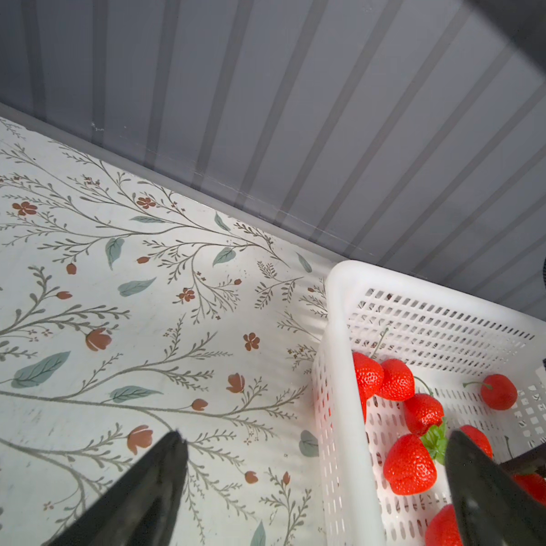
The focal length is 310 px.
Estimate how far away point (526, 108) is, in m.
0.315
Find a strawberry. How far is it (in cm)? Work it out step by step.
Pixel: (409, 467)
Opposite edges: (385, 478), (429, 455)
Size in pixels = √((429 - 385)² + (478 - 455)²) = 50 px
Actual size ≈ 4.0 cm
Depth = focal length · actual size / size in pixels = 310 · 4.0 / 50 = 24.8 cm
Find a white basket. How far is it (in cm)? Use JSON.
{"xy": [460, 338], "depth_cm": 33.1}
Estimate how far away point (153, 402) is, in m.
0.217
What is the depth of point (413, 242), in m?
0.442
